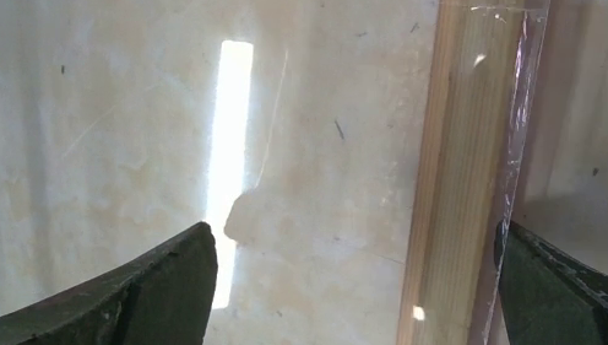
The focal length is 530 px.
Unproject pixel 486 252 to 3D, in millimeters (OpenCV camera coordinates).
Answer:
(53, 23, 148)

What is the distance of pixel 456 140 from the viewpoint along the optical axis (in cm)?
14.5

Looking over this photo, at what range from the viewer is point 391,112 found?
166 mm

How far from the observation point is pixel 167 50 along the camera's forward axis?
23.7 cm

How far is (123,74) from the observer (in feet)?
0.860

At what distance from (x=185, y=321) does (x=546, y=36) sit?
0.113 meters

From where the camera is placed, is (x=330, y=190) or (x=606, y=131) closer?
(x=606, y=131)

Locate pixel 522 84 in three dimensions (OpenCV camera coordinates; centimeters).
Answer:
(5.8, -2.3, 13.4)

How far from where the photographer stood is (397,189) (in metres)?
0.170

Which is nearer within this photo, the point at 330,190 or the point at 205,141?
the point at 330,190

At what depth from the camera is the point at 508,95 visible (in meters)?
0.135

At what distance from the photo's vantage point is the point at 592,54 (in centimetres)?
12.3

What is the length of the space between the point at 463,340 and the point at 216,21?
148mm

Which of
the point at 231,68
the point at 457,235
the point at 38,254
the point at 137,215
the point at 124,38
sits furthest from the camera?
the point at 38,254

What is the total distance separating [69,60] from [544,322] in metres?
0.272

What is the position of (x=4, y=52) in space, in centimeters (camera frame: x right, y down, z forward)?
(-18.1, -7.4, 34.4)

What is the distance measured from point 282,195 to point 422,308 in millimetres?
70

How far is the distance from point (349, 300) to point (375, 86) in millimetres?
78

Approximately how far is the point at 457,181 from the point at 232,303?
0.431 feet

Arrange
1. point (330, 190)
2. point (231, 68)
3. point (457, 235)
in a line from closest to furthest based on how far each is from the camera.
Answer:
point (457, 235), point (330, 190), point (231, 68)

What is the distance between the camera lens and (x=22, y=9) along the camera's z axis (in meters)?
0.318

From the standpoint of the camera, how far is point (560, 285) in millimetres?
95
